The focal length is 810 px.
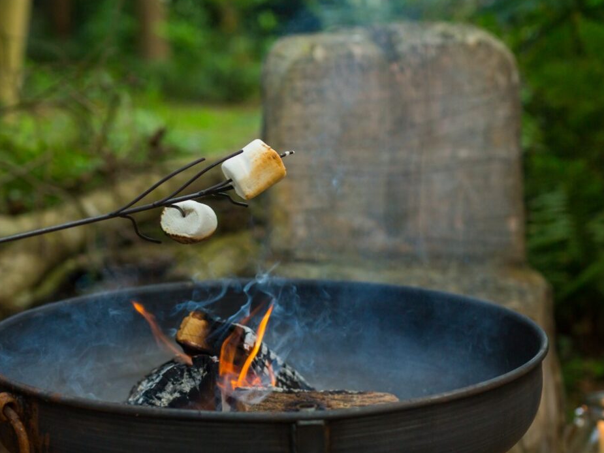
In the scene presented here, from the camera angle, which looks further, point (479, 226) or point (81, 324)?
point (479, 226)

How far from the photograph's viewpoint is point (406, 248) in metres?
2.78

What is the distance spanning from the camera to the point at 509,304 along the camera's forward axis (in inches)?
97.3

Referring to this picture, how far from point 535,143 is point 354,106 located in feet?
3.44

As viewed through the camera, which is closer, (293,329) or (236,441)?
(236,441)

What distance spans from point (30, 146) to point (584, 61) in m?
2.70

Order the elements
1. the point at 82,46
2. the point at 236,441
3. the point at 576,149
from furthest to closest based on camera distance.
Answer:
the point at 82,46
the point at 576,149
the point at 236,441

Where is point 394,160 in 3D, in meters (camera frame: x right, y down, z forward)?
(0.32, -0.23, 2.79)

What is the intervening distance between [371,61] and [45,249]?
1.50 meters

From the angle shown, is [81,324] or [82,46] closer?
[81,324]

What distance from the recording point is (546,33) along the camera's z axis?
370cm

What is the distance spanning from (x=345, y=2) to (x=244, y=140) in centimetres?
184

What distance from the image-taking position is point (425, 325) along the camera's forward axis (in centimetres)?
182

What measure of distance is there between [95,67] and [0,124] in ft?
2.20

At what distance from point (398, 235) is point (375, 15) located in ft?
11.5

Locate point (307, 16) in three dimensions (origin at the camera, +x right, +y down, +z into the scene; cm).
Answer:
(7, -280, 1080)

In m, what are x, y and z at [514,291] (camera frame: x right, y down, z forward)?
(0.67, 0.21, 2.54)

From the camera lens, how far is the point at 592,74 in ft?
10.0

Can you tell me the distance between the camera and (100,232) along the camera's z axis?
3473 mm

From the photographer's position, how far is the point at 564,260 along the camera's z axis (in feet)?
10.3

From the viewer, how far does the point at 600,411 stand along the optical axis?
2.16 m

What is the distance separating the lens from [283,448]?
1.12 m

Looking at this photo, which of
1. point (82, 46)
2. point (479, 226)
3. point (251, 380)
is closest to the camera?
point (251, 380)
